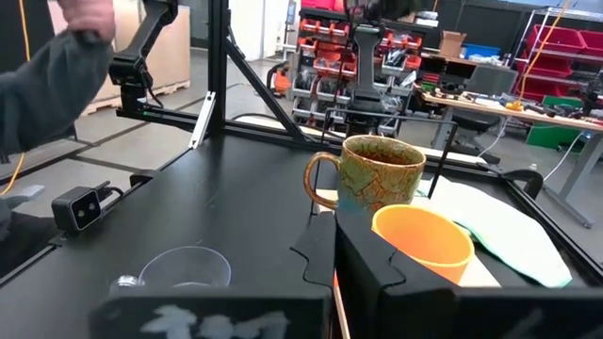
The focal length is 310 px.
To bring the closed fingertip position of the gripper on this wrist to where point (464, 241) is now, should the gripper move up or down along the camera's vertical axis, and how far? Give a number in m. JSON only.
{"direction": "down", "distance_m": 0.043}

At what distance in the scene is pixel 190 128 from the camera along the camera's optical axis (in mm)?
820

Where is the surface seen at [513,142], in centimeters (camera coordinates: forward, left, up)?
(400.3, -281.6, 38.4)

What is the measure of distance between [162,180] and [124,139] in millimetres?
2607

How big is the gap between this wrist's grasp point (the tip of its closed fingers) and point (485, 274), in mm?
352

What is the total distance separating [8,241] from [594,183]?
15.651 feet

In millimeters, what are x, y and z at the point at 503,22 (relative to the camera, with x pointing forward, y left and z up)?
(3688, -2472, 1834)

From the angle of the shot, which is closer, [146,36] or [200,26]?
[146,36]

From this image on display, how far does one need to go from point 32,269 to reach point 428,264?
1.368 feet

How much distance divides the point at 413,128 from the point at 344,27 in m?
1.789

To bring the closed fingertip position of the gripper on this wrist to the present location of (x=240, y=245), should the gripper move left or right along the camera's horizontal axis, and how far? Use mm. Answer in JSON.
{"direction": "left", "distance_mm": 96}

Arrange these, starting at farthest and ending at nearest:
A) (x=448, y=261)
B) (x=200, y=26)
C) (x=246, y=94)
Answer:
1. (x=200, y=26)
2. (x=246, y=94)
3. (x=448, y=261)

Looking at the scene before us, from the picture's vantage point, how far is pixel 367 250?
0.240 feet

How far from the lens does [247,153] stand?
0.703 m

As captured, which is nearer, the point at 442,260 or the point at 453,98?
the point at 442,260

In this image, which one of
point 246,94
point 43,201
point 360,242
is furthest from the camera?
point 246,94

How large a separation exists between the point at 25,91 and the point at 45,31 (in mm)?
2388

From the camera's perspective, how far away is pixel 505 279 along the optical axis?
43.0 centimetres

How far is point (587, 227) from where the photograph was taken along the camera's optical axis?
2.480 meters

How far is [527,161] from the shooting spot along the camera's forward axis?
3.440 meters

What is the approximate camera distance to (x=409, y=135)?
3376 millimetres

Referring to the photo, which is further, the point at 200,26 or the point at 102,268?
the point at 200,26

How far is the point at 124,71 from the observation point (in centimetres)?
75.4

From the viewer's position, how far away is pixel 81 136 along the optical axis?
2.710 metres

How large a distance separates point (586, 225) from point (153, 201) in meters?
3.318

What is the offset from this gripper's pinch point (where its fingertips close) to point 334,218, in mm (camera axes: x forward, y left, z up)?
(-14, 0, 4)

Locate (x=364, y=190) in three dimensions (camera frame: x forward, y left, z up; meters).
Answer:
(0.353, -0.072, -0.022)
